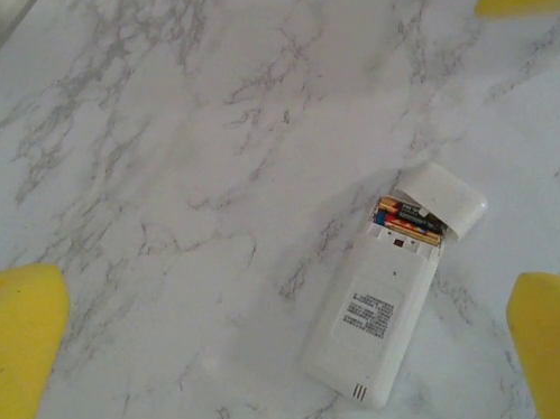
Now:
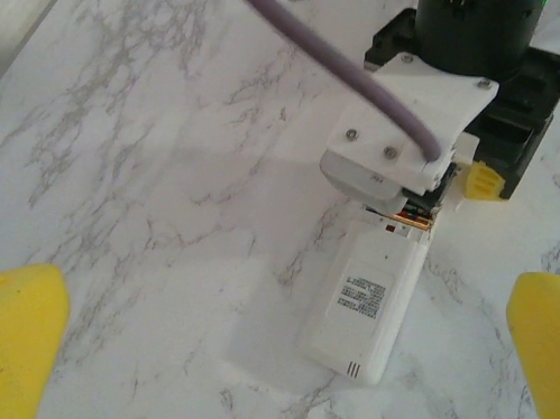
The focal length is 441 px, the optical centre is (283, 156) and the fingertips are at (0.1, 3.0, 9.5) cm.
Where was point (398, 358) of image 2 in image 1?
[404, 379]
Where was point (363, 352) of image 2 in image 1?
[370, 374]
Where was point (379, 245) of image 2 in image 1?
[387, 261]
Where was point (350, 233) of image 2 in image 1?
[357, 246]
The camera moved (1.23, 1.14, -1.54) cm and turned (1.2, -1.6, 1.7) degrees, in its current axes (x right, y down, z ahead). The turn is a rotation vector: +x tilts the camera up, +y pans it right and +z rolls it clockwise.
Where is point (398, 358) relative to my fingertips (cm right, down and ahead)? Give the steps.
Same point in image 1: (404, 379)
Lens distortion: small
Corrected for the turn = (404, 379) rotated by (-1.2, 1.6, -1.7) degrees = (426, 389)
Parallax in y = 389 - 358 = 31 px
Pixels from centre = 389 - 156 = 233 px
Depth = (focal length * move down - pixels from centre * move ahead) / parallax = (441 * 1.14 - 233 * (-1.54)) / 31 = (502.74 - (-358.82)) / 31 = 861.56 / 31 = 27.8 cm
Right of the camera ≈ 7.3 cm
Down from the camera ≈ 12.9 cm
From the fingertips = (right, down, depth) - fingertips = (7.3, 12.9, 27.8) - (0.1, 3.0, 9.5) = (7.2, 9.9, 18.3) cm
Is that point where the fingertips would close? no
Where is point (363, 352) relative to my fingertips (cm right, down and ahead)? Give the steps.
Same point in image 1: (370, 374)
Lens distortion: small
Corrected for the turn = (370, 374) rotated by (-1.2, 1.6, -1.7) degrees = (391, 384)
Parallax in y = 384 - 352 = 32 px
Pixels from centre = 384 - 156 = 228 px
Depth = (focal length * move down - pixels from centre * move ahead) / parallax = (441 * 1.14 - 228 * (-1.54)) / 32 = (502.74 - (-351.12)) / 32 = 853.86 / 32 = 26.7 cm
Right of the camera = (x - centre x) * depth / focal length = (363 - 283) * 26.7 / 441 = 4.8 cm
Down from the camera = (y - centre y) * depth / focal length = (352 - 156) * 26.7 / 441 = 11.9 cm
From the fingertips = (right, down, depth) - fingertips = (4.8, 11.9, 26.7) - (0.1, 3.0, 9.5) = (4.7, 8.9, 17.2) cm
Is that point where the fingertips would close? no
